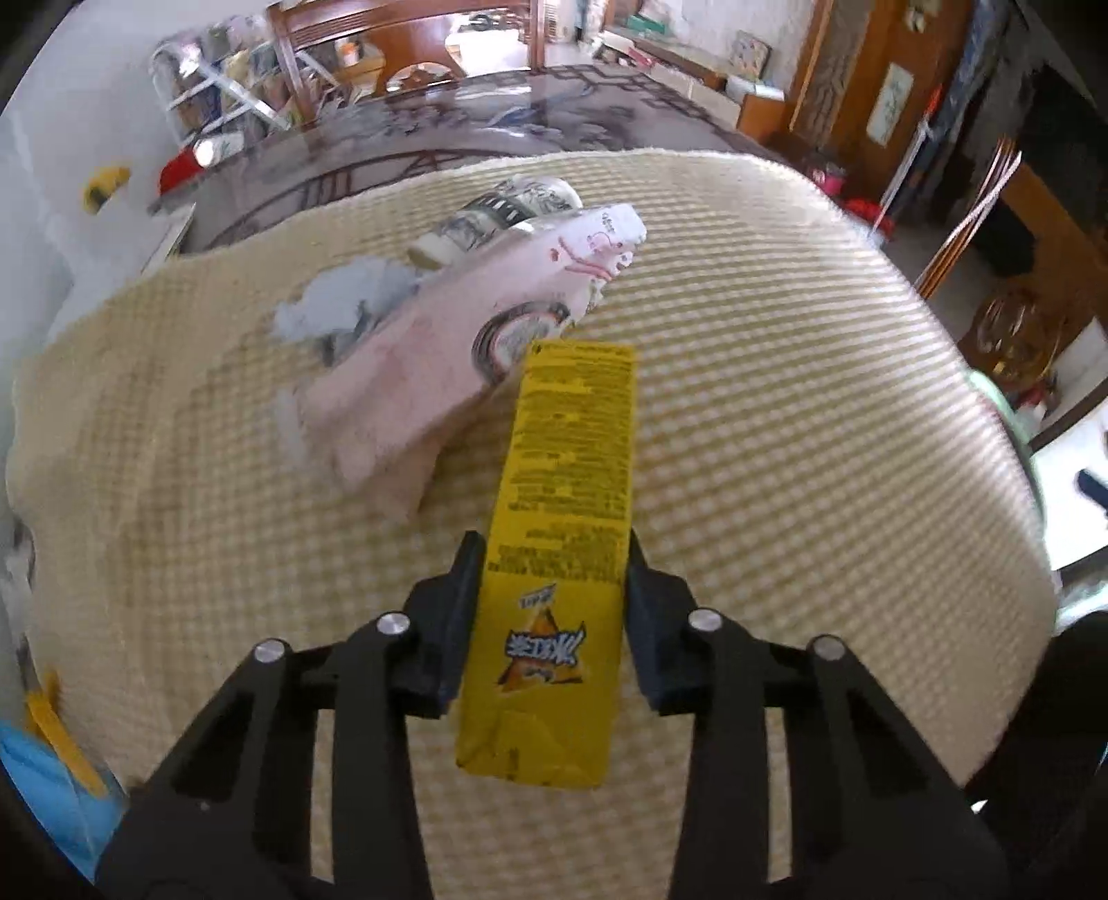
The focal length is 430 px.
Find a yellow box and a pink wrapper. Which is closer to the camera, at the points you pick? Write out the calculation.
Yellow box: at (561, 554), depth ~ 10.6 cm
Pink wrapper: at (451, 361), depth ~ 14.2 cm
Depths: 10.6 < 14.2
Closer to the camera: yellow box
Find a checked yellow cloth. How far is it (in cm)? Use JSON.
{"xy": [796, 451], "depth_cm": 18.9}
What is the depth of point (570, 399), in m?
0.13
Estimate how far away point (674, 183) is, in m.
0.29
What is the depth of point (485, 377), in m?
0.14
